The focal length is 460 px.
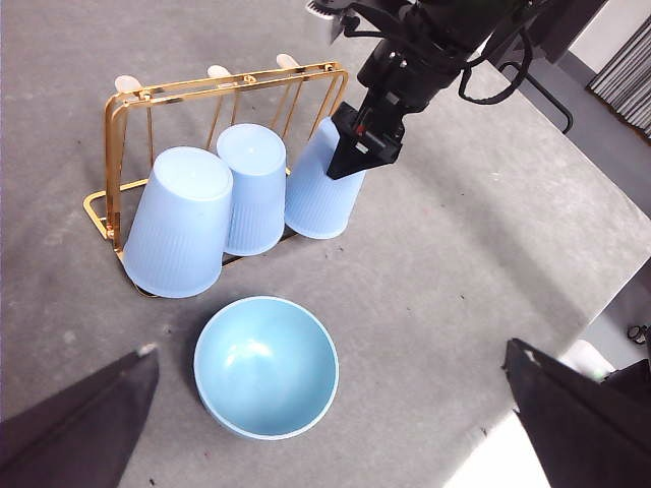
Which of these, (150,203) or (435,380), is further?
(435,380)

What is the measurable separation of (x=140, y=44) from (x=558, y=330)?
26.65 inches

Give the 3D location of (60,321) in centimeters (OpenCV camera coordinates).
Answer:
(-23.1, 6.6, 39.4)

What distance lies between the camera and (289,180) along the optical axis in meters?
0.486

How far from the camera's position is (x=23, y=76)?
52.6cm

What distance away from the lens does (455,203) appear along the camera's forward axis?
68.1cm

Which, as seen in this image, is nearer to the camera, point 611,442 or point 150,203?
point 611,442

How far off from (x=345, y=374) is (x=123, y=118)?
303mm

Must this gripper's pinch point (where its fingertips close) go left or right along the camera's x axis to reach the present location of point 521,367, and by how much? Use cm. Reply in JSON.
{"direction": "right", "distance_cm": 4.4}

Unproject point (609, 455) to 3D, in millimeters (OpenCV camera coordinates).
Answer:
(49, 37, 81)

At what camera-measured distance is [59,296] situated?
406mm

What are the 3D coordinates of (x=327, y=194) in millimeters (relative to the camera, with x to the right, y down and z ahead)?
(-6, -50, 458)

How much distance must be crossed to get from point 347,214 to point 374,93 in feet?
0.482

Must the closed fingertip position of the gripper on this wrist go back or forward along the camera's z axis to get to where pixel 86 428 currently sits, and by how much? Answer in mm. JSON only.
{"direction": "back", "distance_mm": 31}

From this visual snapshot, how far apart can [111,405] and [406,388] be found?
414 mm

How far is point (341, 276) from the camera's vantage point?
53.0 centimetres

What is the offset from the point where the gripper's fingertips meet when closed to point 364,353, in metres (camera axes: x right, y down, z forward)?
(0.032, 0.085, 0.361)

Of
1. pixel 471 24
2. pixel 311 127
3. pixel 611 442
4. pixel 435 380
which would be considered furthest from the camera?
pixel 311 127

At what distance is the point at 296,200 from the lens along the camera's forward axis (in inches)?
18.82

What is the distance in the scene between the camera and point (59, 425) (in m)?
0.084

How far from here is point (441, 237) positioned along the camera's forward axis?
2.068ft

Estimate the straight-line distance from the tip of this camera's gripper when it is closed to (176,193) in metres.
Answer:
0.240

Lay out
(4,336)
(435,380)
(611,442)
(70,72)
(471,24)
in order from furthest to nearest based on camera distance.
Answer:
(70,72)
(435,380)
(4,336)
(471,24)
(611,442)

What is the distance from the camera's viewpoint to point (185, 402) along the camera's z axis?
39.4cm

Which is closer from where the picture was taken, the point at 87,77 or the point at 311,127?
the point at 87,77

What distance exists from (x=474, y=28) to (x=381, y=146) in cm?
11.5

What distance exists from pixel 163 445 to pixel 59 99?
402 mm
